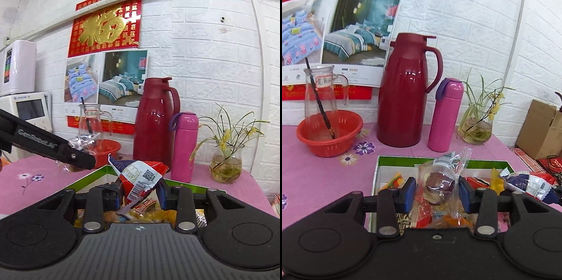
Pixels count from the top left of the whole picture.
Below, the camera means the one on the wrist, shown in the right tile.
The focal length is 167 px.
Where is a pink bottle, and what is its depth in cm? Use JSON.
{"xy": [445, 114], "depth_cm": 40.8}
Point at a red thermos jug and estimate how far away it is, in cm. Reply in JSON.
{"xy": [406, 92], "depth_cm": 39.0}
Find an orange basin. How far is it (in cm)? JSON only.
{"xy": [327, 149], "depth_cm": 31.7}
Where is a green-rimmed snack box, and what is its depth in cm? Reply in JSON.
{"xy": [402, 161], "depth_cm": 30.0}
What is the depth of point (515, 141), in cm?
78.8
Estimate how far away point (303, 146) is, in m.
0.348
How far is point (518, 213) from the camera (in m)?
0.071
